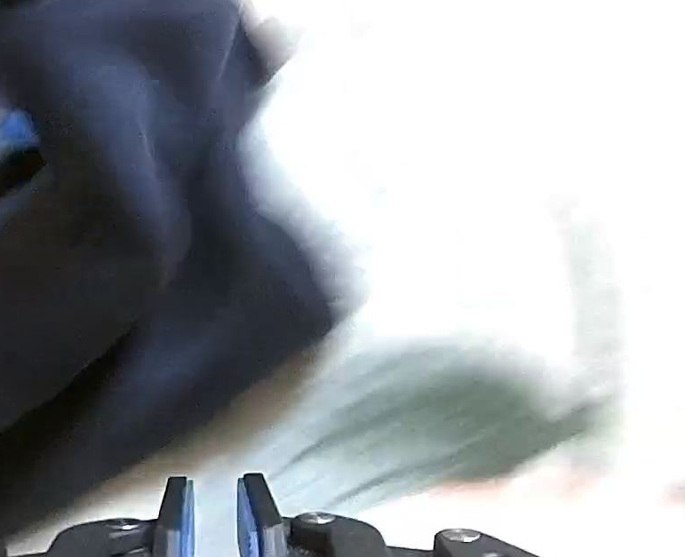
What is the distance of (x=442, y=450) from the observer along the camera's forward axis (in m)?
0.164

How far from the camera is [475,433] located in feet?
0.532

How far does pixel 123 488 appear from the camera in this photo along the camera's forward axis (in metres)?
0.201

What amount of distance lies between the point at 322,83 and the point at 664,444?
198 mm

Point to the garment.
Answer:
(131, 242)

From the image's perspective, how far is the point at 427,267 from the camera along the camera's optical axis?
197 mm

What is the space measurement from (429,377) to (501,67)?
11.9 cm

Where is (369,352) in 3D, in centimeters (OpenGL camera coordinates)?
(0.8, -2.1, -19.1)

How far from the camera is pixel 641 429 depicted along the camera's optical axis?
0.468 ft

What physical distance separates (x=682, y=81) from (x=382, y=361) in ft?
0.433

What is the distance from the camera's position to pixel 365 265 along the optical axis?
8.20 inches

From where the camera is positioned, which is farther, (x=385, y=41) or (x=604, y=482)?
(x=385, y=41)

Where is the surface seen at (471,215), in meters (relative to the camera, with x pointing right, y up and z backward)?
(0.039, 0.019, -0.199)

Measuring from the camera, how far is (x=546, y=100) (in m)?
0.209

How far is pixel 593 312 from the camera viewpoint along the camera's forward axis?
0.165 metres

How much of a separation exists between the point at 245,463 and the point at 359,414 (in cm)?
3.8

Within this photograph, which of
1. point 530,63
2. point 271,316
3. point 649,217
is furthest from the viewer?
point 530,63

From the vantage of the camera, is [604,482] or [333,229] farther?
[333,229]
